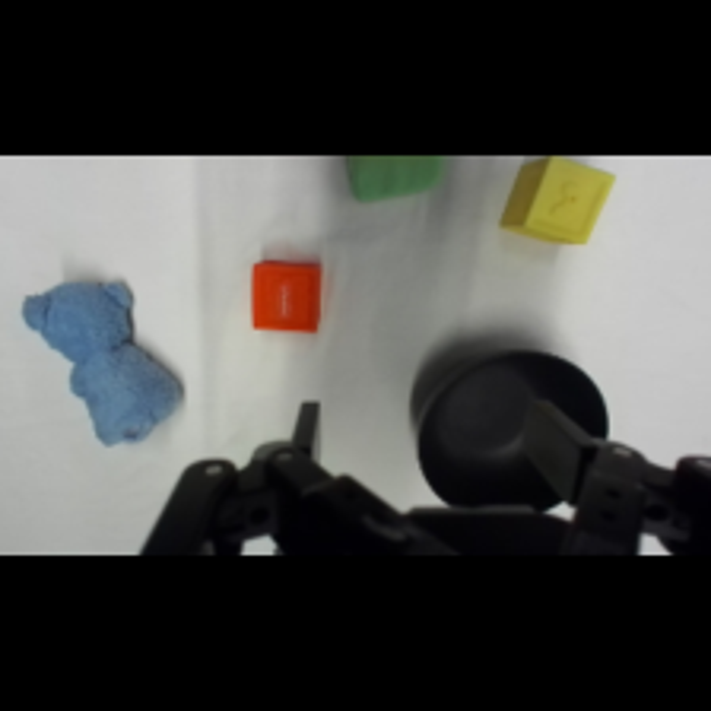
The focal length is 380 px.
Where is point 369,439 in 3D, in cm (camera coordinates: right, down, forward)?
(1.4, 8.7, 42.1)

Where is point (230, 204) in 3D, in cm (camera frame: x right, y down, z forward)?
(-11.5, -14.2, 34.9)

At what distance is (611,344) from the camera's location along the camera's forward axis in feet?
1.296

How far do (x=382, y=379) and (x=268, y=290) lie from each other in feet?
0.495

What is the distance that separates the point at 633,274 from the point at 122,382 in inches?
19.37

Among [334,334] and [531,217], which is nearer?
[531,217]

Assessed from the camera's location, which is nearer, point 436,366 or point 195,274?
point 195,274

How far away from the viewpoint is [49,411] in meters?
0.407

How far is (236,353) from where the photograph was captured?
1.280 feet

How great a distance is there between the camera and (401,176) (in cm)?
32.6

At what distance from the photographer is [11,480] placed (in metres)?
0.431

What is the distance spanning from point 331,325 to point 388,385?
0.088 metres

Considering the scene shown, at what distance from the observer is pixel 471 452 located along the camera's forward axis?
41.4 cm

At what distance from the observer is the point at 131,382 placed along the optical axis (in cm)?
34.6

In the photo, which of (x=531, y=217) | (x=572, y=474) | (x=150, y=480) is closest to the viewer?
(x=572, y=474)

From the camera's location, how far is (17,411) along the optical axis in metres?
0.406

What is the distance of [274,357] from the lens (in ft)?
1.287

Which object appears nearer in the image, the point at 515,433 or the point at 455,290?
the point at 455,290

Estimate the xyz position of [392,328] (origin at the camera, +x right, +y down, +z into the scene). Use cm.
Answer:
(3.5, -3.2, 38.6)

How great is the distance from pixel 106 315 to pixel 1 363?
0.150m

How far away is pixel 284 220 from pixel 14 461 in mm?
400

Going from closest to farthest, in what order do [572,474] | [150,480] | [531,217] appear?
[572,474], [531,217], [150,480]

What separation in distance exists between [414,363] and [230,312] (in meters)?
0.192
